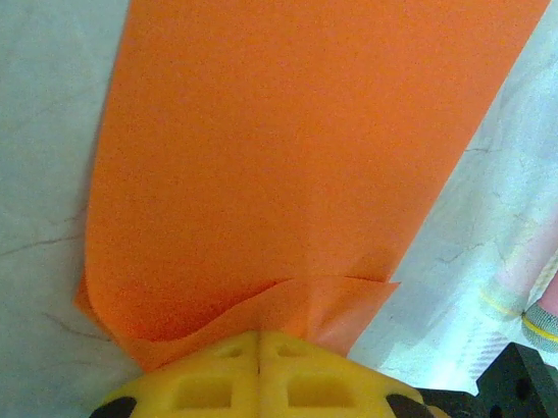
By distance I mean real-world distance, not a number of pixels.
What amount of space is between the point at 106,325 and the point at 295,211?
1.62 inches

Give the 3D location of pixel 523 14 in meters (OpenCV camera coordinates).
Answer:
(0.067, -0.053, 0.112)

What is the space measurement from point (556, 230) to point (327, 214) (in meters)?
0.34

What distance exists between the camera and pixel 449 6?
0.09 m

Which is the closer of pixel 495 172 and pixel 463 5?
pixel 463 5

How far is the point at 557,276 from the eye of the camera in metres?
0.44

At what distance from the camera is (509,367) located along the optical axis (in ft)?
0.45

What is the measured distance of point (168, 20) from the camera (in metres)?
0.05

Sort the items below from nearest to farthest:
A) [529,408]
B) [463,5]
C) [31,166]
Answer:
[31,166]
[463,5]
[529,408]

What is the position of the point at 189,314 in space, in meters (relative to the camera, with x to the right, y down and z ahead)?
(-0.017, 0.020, 0.074)

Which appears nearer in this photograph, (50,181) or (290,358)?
(50,181)

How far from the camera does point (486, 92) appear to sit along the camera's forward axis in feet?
0.39

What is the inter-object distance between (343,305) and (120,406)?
2.87 inches

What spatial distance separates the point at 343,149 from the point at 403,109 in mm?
20

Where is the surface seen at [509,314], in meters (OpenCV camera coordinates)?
(0.221, 0.101, 0.398)

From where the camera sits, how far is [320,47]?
0.218 feet

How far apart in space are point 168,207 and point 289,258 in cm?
3.6

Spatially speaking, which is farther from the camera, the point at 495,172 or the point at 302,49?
the point at 495,172

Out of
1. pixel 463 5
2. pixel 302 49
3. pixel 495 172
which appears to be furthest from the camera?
pixel 495 172

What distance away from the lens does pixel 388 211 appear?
0.11 meters

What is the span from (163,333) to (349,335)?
0.08 metres

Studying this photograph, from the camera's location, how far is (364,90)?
8.0 cm

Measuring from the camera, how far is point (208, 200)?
65mm
